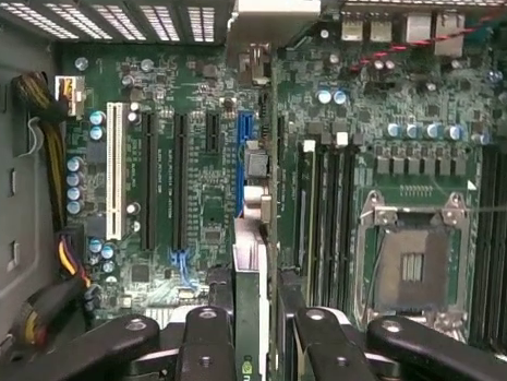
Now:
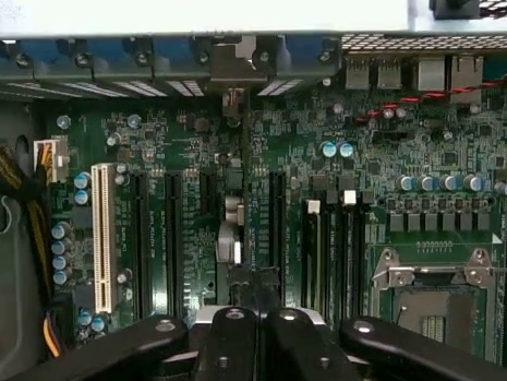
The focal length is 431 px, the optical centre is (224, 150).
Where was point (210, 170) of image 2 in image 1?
[217, 112]
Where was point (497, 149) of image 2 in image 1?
[475, 103]
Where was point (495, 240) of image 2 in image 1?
[470, 186]
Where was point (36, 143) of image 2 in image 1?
[58, 78]
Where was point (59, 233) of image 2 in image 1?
[74, 165]
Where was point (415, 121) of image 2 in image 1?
[403, 75]
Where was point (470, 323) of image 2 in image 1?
[445, 261]
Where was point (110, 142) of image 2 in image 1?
[124, 83]
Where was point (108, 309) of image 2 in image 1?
[118, 236]
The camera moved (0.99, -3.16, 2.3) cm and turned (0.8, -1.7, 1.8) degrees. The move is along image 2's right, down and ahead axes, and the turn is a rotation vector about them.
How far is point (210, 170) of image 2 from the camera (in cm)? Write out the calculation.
Same point in image 1: (217, 112)
Lens distortion: small
Without the rotation = (217, 112) rotated by (-0.8, 1.7, -1.8) degrees = (229, 118)
Parallax in y = 118 - 170 = -52 px
Pixels from centre = 118 - 150 = -32 px
Depth = (focal length * move down - pixels from centre * move ahead) / parallax = (431 * (-3.16) - (-32) * 2.3) / (-52) = (-1361.96 - (-73.6)) / (-52) = -1288.36 / (-52) = 24.8 cm
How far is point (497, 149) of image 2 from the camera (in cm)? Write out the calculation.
Same point in image 1: (475, 103)
Lens distortion: small
Without the rotation = (475, 103) rotated by (-0.8, 1.7, -1.8) degrees = (490, 100)
Parallax in y = 100 - 149 = -49 px
Pixels from centre = 100 - 150 = -50 px
Depth = (focal length * move down - pixels from centre * move ahead) / parallax = (431 * (-3.16) - (-50) * 2.3) / (-49) = (-1361.96 - (-115)) / (-49) = -1246.96 / (-49) = 25.4 cm
